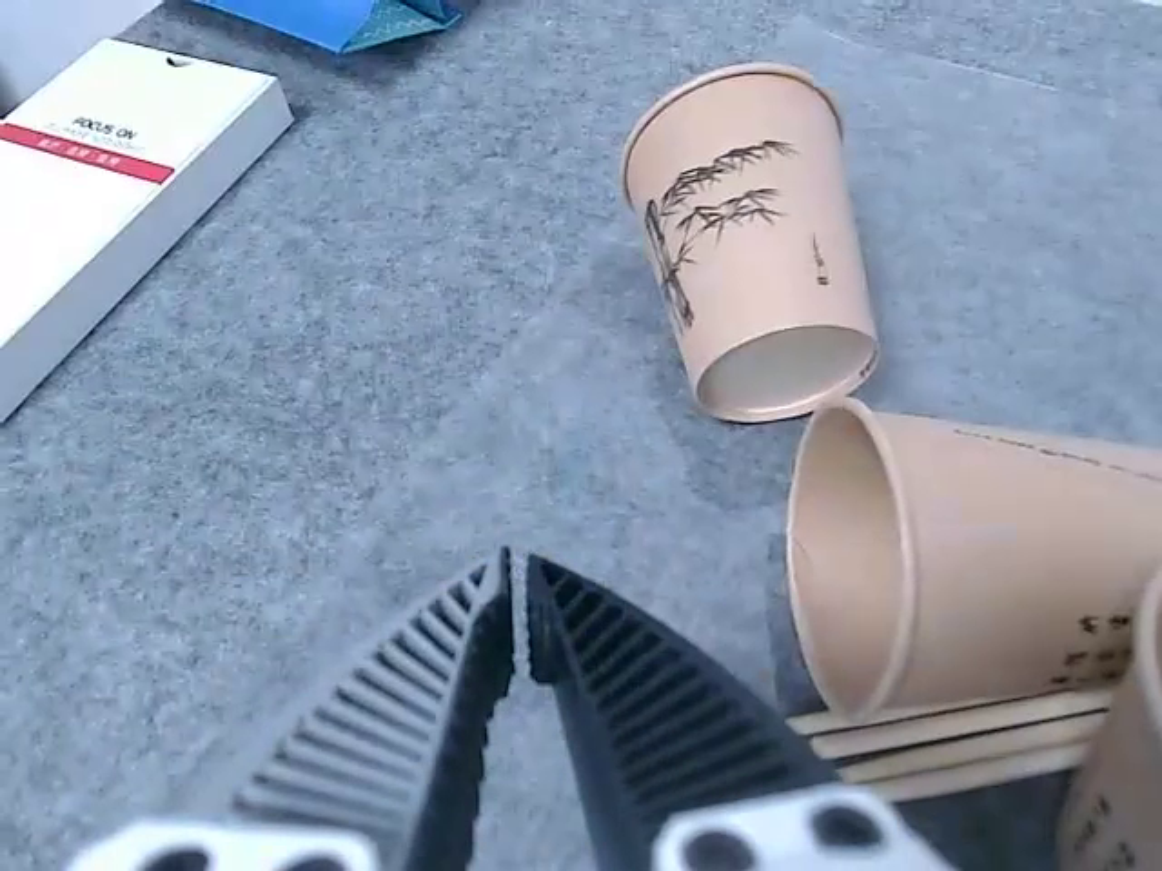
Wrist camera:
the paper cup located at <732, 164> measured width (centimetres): 5.8
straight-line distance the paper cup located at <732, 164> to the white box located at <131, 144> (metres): 0.245
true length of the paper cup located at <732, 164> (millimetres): 105
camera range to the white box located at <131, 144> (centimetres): 32.9
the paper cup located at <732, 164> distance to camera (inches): 9.2
